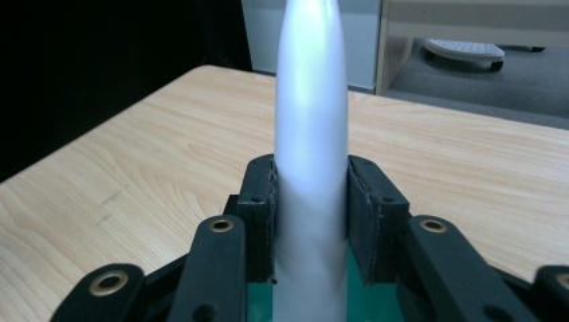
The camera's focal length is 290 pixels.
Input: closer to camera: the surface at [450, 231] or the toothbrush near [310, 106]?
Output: The surface at [450, 231].
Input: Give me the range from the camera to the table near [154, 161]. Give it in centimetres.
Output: 32.9 centimetres.
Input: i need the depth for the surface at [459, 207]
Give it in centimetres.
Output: 23.7 centimetres.
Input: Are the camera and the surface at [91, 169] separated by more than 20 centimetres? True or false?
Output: True.
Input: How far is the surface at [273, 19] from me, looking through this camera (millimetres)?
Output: 1384 millimetres.
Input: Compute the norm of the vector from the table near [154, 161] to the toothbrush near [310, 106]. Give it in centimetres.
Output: 28.6 centimetres.
